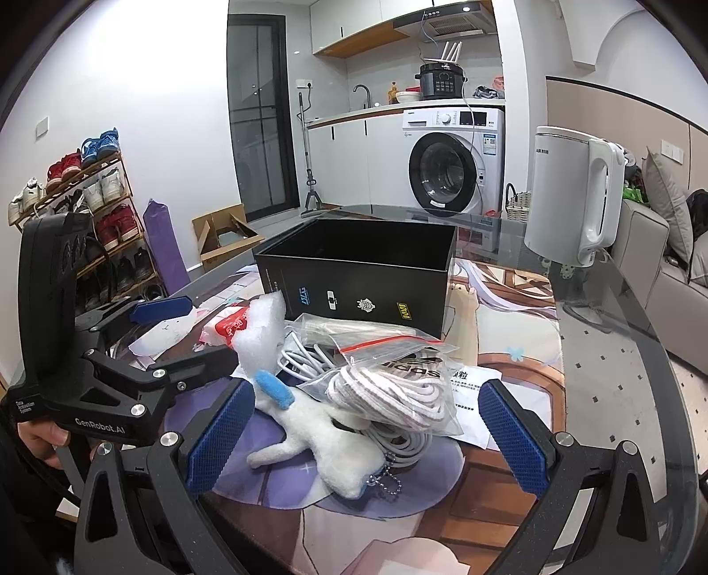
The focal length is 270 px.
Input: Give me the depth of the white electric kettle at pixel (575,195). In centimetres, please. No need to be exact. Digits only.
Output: 30
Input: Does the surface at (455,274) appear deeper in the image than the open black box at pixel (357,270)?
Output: yes
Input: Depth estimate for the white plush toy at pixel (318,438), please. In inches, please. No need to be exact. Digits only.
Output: 6
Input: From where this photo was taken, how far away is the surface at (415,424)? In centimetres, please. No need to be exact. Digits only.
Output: 11
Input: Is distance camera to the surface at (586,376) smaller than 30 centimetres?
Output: no
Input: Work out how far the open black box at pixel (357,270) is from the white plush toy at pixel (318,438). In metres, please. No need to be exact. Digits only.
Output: 0.13
